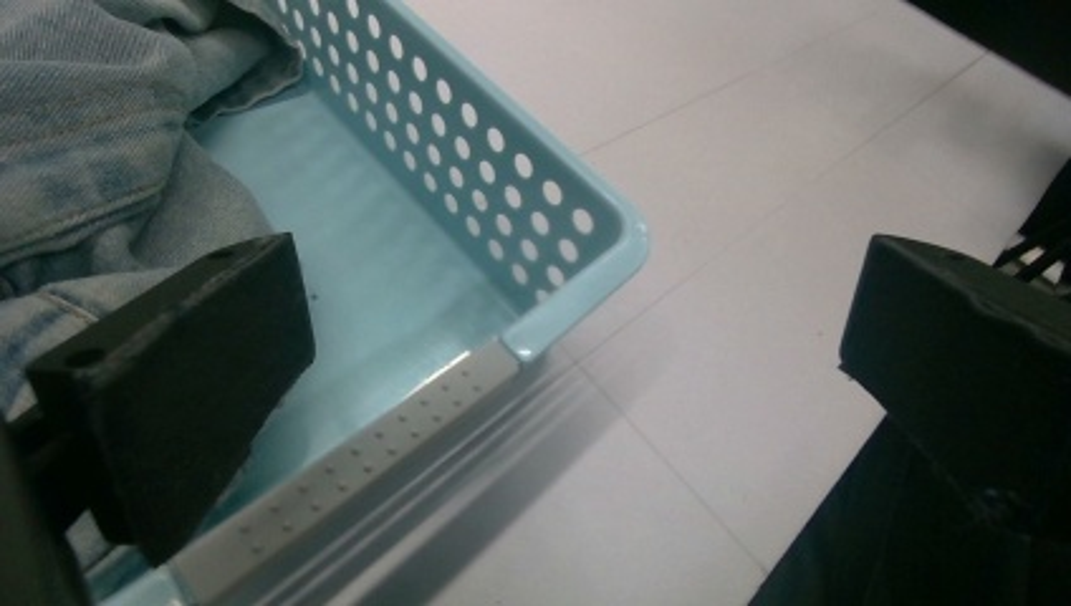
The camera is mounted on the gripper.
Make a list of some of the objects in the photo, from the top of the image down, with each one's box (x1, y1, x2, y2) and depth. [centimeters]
light blue plastic basket: [109, 0, 647, 603]; 25.0 cm
blue denim jeans: [0, 0, 301, 419]; 14.9 cm

